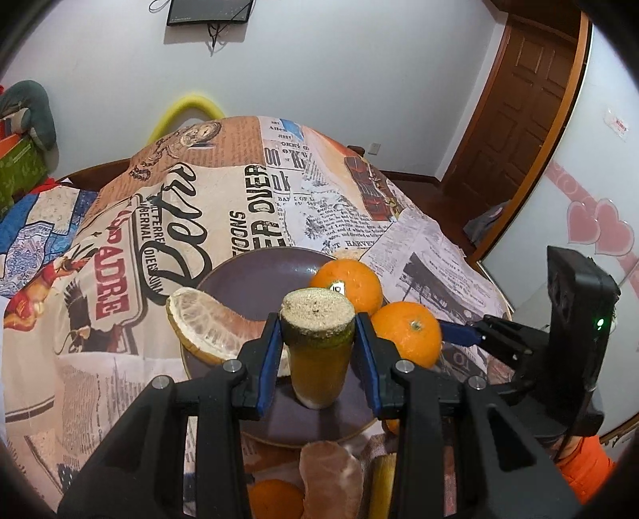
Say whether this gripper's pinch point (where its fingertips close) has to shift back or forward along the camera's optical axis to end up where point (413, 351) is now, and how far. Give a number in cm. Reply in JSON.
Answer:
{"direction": "forward", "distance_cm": 2.1}

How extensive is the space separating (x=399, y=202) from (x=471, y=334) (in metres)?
0.37

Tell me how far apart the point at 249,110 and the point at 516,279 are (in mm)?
1742

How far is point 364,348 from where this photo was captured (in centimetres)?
9.1

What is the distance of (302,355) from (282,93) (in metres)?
1.41

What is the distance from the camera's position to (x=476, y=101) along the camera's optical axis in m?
1.48

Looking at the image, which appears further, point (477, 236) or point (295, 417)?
point (477, 236)

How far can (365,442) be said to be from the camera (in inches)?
5.94

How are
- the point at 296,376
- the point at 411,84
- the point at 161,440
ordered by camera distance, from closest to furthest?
the point at 161,440
the point at 296,376
the point at 411,84

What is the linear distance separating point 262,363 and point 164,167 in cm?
46.0

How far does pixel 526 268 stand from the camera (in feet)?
3.16

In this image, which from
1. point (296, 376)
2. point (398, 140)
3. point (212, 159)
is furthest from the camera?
point (398, 140)

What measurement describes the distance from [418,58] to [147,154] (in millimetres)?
1713

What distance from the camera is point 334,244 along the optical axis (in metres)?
0.31

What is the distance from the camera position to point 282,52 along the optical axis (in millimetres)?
937

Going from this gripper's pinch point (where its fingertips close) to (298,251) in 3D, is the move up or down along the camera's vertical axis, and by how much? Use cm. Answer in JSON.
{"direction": "up", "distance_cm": 4.2}

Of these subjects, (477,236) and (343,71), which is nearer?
(343,71)

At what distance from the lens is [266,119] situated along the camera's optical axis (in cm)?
52.9

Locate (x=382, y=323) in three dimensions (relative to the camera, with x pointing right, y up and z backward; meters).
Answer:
(0.045, -0.048, -0.170)

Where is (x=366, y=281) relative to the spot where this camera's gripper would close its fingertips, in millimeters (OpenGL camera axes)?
(39, 15, -75)

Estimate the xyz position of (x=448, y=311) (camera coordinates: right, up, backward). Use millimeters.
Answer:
(163, -68, -278)

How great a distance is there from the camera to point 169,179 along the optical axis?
0.31 meters

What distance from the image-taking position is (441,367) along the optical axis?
0.684 feet

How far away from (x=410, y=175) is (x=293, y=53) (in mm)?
1469

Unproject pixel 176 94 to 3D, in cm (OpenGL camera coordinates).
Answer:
(-73.2, 82.7, -88.1)

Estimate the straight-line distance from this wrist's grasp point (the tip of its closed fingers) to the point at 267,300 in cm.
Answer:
10.7
